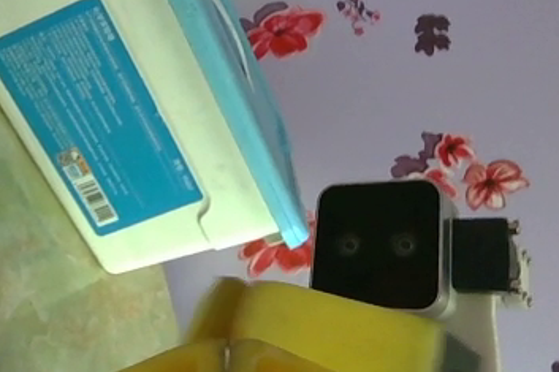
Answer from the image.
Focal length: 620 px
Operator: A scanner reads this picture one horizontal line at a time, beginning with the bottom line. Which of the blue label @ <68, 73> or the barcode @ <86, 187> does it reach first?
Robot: The barcode
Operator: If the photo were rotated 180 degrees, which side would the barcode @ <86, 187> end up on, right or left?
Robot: Right
